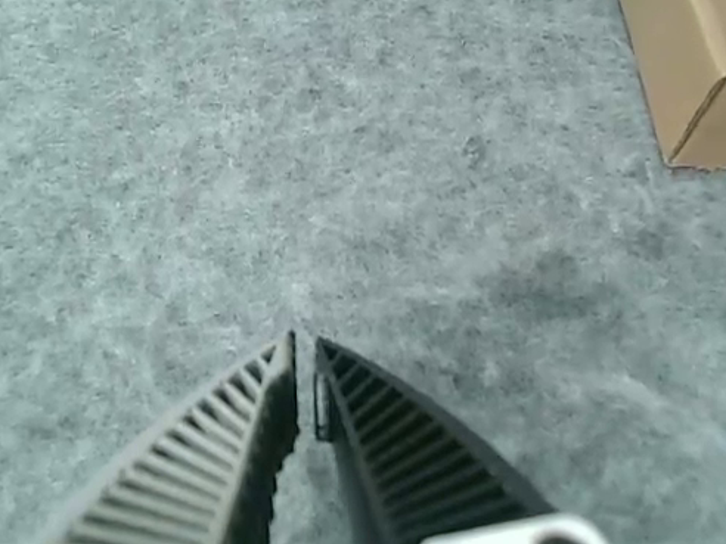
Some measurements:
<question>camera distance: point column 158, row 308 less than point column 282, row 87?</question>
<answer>Yes.</answer>
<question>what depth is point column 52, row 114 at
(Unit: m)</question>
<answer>0.226 m.</answer>
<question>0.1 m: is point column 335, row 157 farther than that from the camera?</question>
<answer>Yes.</answer>
